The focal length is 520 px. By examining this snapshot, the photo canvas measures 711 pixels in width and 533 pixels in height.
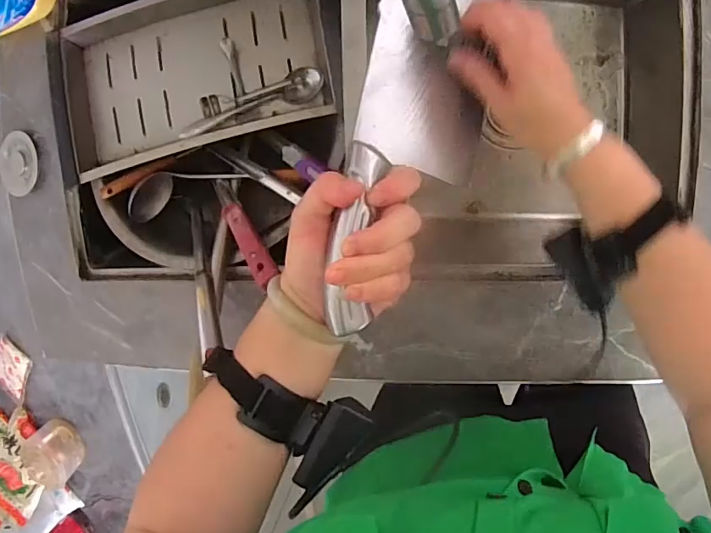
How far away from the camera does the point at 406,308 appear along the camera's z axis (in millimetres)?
538

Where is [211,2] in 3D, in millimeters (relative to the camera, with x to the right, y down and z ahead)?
(-191, -330, 581)

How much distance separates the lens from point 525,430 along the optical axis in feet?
1.343

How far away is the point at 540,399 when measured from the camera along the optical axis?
1.948ft

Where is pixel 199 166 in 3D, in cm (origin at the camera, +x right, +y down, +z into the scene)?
(-19.5, -12.4, 61.9)

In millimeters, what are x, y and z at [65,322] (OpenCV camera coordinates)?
(-413, 72, 651)

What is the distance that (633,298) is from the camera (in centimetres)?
31.4

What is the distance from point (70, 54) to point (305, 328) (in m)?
0.504

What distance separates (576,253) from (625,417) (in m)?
0.279

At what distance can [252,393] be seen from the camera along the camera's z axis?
32.9 cm

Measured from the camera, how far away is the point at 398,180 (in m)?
0.325

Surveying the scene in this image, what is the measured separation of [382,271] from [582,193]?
0.483 feet

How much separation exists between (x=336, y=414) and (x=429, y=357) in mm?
225

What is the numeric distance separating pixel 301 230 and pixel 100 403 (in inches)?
21.09

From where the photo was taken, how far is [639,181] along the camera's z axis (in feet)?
0.992

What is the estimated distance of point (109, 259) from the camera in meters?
0.616

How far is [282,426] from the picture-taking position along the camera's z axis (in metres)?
0.330
